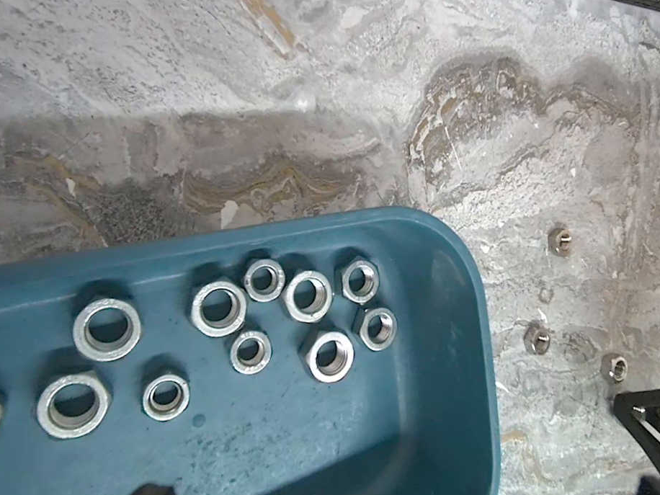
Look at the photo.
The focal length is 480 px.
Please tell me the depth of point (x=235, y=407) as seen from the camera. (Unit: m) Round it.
0.24 m or so.
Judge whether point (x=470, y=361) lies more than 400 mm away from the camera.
no
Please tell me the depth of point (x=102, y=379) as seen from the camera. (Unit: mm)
220 mm from the camera.
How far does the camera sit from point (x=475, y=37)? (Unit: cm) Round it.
Approximately 28 cm.
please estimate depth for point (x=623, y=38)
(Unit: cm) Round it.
Looks like 33 cm.
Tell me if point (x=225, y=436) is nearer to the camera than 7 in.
no
